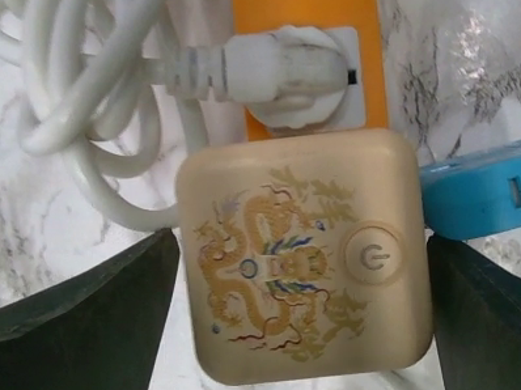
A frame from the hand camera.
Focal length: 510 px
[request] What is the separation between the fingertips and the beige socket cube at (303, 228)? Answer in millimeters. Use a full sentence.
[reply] Measured from the fingertips, the beige socket cube at (303, 228) is 35 millimeters away.
